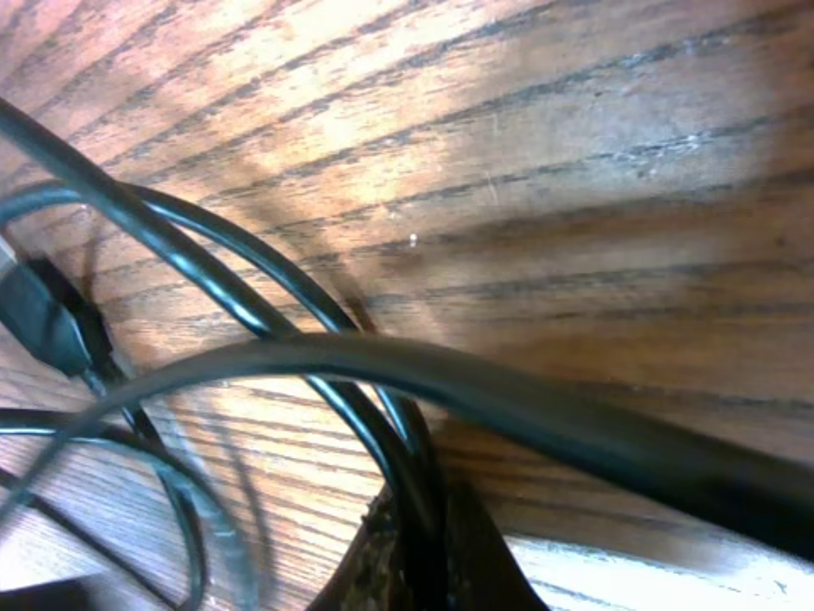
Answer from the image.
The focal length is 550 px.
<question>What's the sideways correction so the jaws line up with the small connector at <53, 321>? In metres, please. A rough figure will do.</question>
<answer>Left: 0.09m.</answer>
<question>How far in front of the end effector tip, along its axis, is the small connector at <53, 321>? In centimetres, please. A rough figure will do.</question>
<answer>4cm.</answer>
